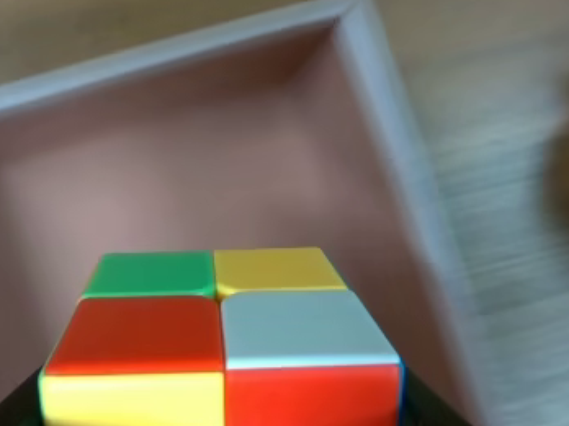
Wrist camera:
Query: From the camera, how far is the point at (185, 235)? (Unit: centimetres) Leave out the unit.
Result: 25.5
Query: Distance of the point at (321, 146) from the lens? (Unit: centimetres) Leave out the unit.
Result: 27.4
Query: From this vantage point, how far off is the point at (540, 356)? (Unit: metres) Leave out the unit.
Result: 0.298
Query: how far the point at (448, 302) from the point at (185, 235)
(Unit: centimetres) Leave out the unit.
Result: 13.9
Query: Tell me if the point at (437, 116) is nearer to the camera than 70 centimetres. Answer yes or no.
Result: yes
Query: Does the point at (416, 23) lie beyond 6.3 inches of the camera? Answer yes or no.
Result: yes
